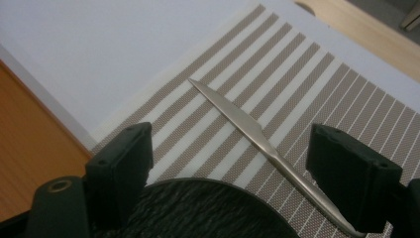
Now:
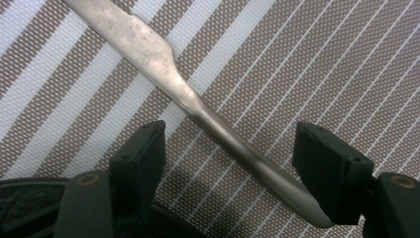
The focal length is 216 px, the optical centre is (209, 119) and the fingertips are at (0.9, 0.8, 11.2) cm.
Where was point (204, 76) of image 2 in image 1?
[276, 139]
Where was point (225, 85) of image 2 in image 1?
[288, 143]
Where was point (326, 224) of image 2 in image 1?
[360, 233]
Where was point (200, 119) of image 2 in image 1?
[274, 161]
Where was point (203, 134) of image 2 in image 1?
[276, 170]
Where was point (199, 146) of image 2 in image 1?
[274, 177]
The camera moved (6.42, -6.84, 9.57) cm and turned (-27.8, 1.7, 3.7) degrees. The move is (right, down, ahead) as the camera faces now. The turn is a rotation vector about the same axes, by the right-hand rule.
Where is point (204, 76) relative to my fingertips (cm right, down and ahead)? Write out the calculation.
Same point in image 1: (276, 139)
Lens distortion: small
Without the rotation = (276, 139) rotated by (27.8, -1.7, -3.7) degrees = (272, 25)
Shift in x = 272 - 204 = 68 px
Pixels from centre = 272 - 209 = 63 px
Depth = (focal length * move right - pixels from centre * move ahead) / shift = (216 * 6.42 - 63 * 9.57) / 68 = (1386.72 - 602.91) / 68 = 783.81 / 68 = 11.5 cm
Right of the camera = (x - centre x) * depth / focal length = (204 - 209) * 11.5 / 216 = -0.3 cm
Down from the camera = (y - centre y) * depth / focal length = (76 - 119) * 11.5 / 216 = -2.3 cm
Offset = (right, down, depth) - fingertips = (-0.3, -2.3, 11.5) - (0.9, 0.8, 11.2) = (-1.2, -3.1, 0.3) cm
Is that point where the fingertips would close? no
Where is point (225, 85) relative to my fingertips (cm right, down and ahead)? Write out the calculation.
Same point in image 1: (288, 143)
Lens distortion: small
Without the rotation = (288, 143) rotated by (27.8, -1.7, -3.7) degrees = (284, 29)
Shift in x = 284 - 225 = 59 px
Pixels from centre = 284 - 209 = 75 px
Depth = (focal length * move right - pixels from centre * move ahead) / shift = (216 * 6.42 - 75 * 9.57) / 59 = (1386.72 - 717.75) / 59 = 668.97 / 59 = 11.3 cm
Right of the camera = (x - centre x) * depth / focal length = (225 - 209) * 11.3 / 216 = 0.8 cm
Down from the camera = (y - centre y) * depth / focal length = (85 - 119) * 11.3 / 216 = -1.8 cm
Offset = (right, down, depth) - fingertips = (0.8, -1.8, 11.3) - (0.9, 0.8, 11.2) = (-0.1, -2.6, 0.1) cm
Is that point where the fingertips would close? no
